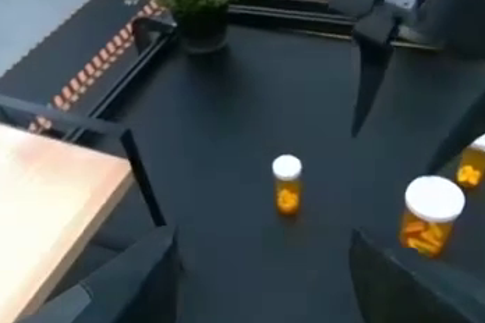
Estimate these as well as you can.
If the large orange bottle at (431, 215) were in the middle of the frame, which direction, left or right, would the camera turn to put the small orange bottle at (286, 185) there instead?
1. right 2. left
Answer: 2
Which direction, left or right in the image, do you nudge the large orange bottle at (431, 215) to move it farther from the small orange bottle at (286, 185)?
1. left 2. right
Answer: 2
